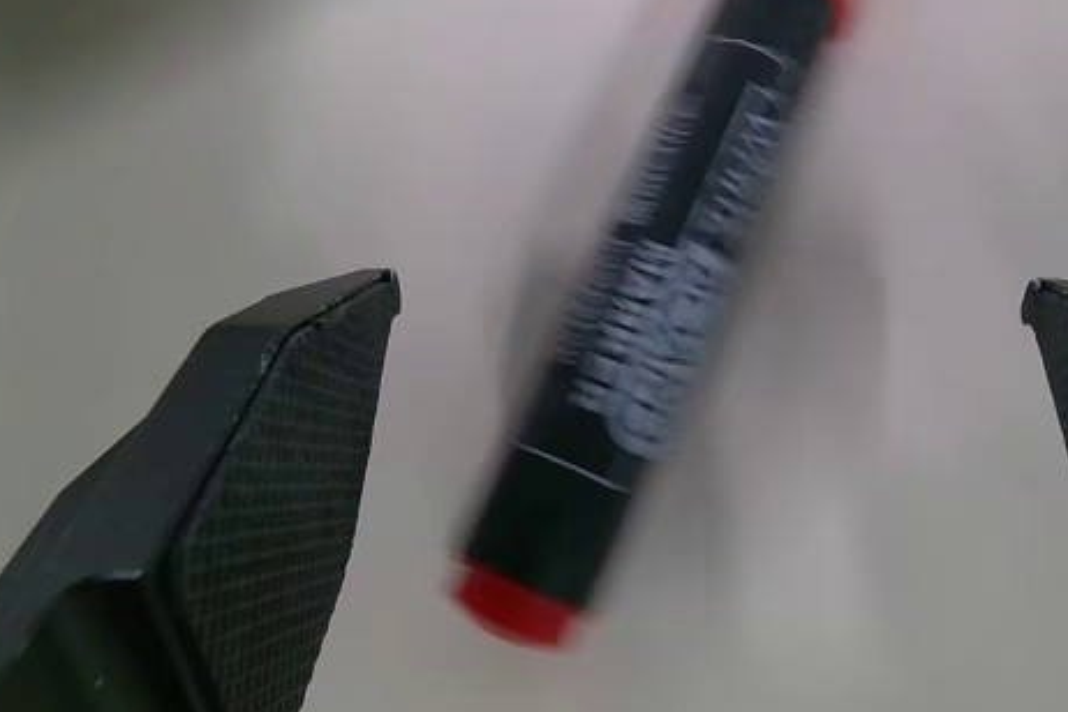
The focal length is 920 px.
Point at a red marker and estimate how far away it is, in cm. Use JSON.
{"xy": [678, 243], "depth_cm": 11.4}
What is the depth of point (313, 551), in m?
0.074
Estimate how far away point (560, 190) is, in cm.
13.0
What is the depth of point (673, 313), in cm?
11.2
